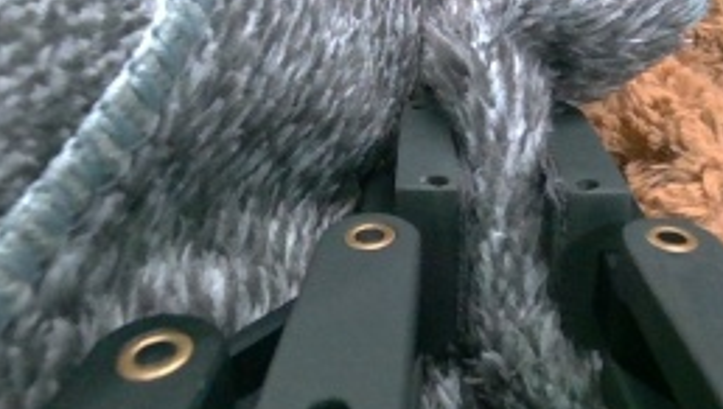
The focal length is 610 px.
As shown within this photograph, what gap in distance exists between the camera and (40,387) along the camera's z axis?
0.075 m

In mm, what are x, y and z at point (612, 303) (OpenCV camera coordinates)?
(32, 13, 75)

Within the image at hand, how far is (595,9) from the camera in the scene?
0.089 m

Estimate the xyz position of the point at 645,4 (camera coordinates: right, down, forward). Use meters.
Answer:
(0.045, -0.032, 0.090)

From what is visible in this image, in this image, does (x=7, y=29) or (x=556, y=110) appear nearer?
(x=7, y=29)

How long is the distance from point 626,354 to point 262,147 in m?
0.062

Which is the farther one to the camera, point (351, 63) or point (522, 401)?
point (351, 63)

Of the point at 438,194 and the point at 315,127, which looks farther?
the point at 315,127

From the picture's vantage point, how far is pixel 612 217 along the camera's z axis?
0.077m

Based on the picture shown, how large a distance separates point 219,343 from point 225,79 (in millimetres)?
40

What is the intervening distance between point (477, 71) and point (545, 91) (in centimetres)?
1.2

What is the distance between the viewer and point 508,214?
0.084 meters

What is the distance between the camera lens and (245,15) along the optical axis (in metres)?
0.089

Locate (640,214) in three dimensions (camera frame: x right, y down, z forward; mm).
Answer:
(38, 1, 79)

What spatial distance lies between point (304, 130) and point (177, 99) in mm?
24

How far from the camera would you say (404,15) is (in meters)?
0.101

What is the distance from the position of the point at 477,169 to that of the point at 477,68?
1.6 cm

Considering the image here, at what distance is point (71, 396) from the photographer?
60 mm

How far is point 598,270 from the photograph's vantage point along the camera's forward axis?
3.06 inches

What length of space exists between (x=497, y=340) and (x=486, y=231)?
1.5 centimetres

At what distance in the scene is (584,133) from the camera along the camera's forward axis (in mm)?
92
